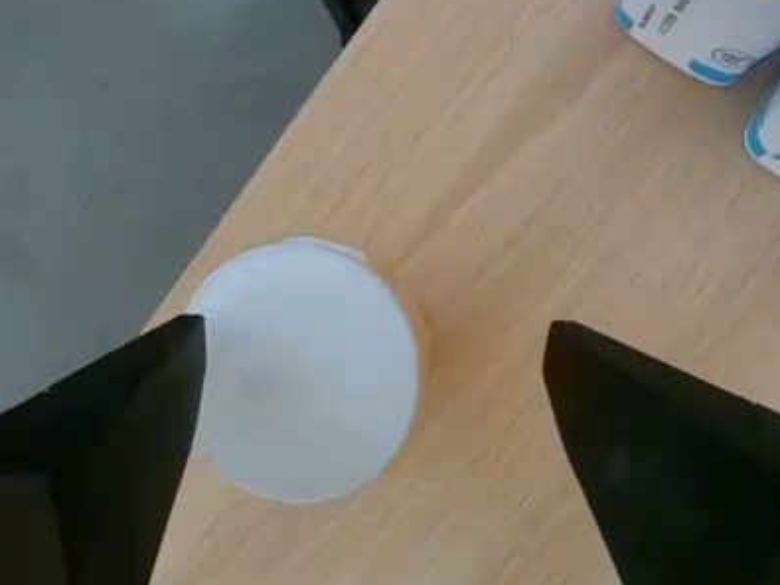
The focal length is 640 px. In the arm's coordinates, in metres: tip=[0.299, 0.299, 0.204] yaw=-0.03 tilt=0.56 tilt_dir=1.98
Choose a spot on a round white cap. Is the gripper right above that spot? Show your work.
Round white cap: pixel (299, 368)
Where the gripper would land: (378, 350)
Gap right in the picture ≈ -0.013 m
Gap up in the picture ≈ -0.003 m
Picture right, in the arm's axes = (cos(yaw), sin(yaw)) = (cos(-0.03), sin(-0.03)) = (1.000, -0.030)
Picture up, in the arm's axes = (-sin(yaw), cos(yaw)) = (0.030, 1.000)
Move = gap right · picture right + gap up · picture up = -0.013 · (1.000, -0.030) + (-0.003) · (0.030, 1.000) = (-0.013, -0.003) m
Goal = tip + move = (0.299, 0.299) + (-0.013, -0.003) = (0.286, 0.296) m
Length of the move = √((-0.013)² + (-0.003)²) = 0.013 m
Lined up (within 0.02 m)? 0.013 < 0.02, so yes
